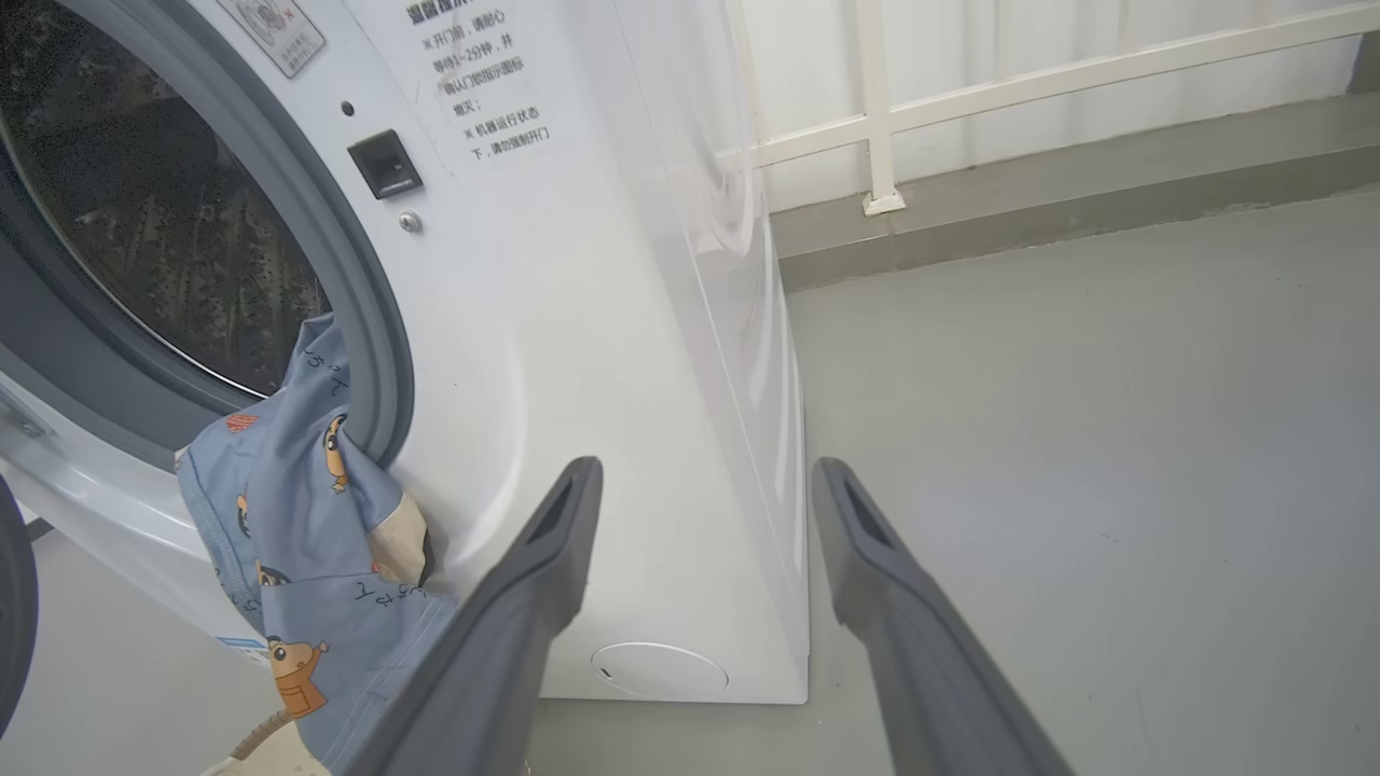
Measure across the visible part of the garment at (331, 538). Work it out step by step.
True size ≈ 11.8 cm
Endpoints: (222, 588), (414, 502)
Size in the image = √((414 - 222)² + (588 - 502)²) = 210 px
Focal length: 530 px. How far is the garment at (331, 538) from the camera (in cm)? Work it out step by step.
Distance from the camera = focal length × true size / size in the image = 530 × 11.8 / 210 = 29.8 cm
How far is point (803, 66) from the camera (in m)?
0.77
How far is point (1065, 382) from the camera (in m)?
0.59
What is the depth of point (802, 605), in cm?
39.1
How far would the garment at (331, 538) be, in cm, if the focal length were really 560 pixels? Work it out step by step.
Distance from the camera = focal length × true size / size in the image = 560 × 11.8 / 210 = 31.5 cm
